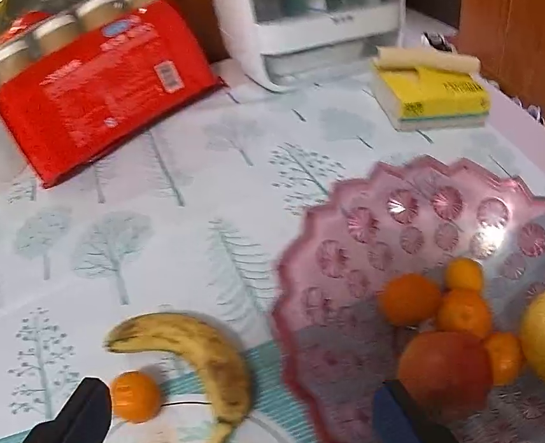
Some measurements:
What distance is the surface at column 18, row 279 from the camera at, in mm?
The surface at column 18, row 279 is at a depth of 375 mm.

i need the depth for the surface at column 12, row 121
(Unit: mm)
The surface at column 12, row 121 sits 407 mm from the camera.

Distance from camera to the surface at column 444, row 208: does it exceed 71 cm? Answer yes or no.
no

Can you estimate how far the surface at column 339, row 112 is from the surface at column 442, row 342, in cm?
The straight-line distance between the surface at column 442, row 342 and the surface at column 339, row 112 is 35.0 cm.

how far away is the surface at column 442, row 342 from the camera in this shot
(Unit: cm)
The distance from the camera to the surface at column 442, row 342 is 22.5 cm.

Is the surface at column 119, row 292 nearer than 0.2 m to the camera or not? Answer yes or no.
no

